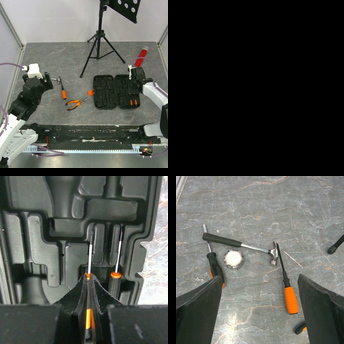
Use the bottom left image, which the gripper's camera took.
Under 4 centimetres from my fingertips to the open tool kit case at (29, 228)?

no

